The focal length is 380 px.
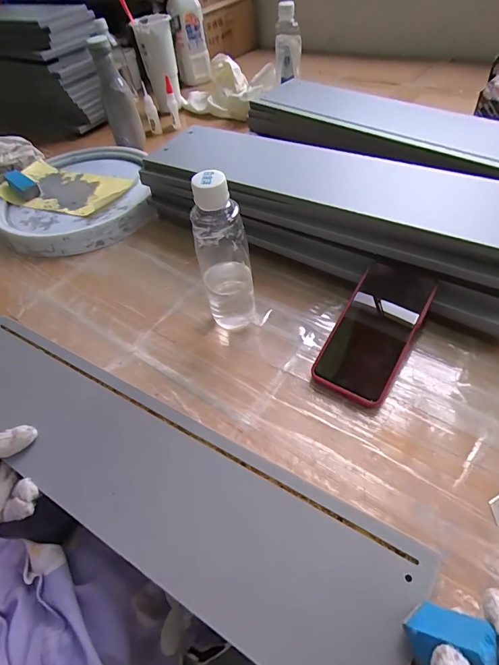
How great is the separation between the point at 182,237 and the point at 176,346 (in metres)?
0.21

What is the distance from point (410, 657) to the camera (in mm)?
259

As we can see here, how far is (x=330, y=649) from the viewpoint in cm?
26.9

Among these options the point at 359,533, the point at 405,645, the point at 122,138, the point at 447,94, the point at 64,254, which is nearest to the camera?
the point at 405,645

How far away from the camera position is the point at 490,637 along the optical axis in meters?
0.23

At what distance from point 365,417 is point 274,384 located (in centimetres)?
10.2

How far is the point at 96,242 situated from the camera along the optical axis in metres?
0.60

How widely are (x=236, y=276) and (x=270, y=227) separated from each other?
10.1 cm

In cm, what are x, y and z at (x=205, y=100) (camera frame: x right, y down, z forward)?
(-10.6, -55.5, 90.6)

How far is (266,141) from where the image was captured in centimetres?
59.5

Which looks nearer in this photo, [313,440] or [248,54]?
[313,440]

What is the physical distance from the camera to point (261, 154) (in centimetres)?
63.2

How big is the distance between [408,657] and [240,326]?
1.111ft

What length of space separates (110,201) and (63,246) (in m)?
0.12

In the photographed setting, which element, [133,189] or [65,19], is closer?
[133,189]

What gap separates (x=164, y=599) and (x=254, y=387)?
241 mm

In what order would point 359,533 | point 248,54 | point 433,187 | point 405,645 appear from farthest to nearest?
point 248,54 → point 433,187 → point 359,533 → point 405,645

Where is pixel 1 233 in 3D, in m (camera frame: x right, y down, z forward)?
(-0.401, -0.160, 0.613)

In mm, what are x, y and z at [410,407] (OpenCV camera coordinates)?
(164, 76, 387)

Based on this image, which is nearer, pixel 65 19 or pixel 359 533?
pixel 359 533

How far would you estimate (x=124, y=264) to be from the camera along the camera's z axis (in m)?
0.58

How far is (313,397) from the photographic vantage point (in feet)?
1.34

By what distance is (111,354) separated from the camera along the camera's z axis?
1.542 ft
